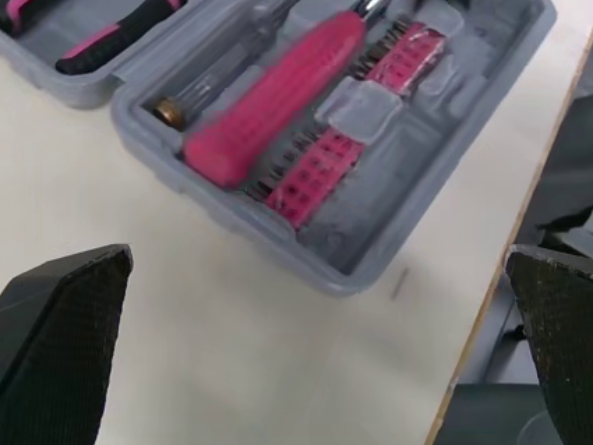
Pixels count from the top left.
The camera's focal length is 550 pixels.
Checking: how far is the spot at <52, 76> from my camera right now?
8.0 inches.

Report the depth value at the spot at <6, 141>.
7.8 inches.

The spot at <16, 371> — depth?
2.3 inches.

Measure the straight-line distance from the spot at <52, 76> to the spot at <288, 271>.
4.6 inches.

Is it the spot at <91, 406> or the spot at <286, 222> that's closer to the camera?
The spot at <91, 406>.

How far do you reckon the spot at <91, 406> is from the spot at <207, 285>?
4.3 inches.

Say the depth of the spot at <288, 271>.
7.8 inches.

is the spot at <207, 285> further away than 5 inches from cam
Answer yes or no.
Yes.

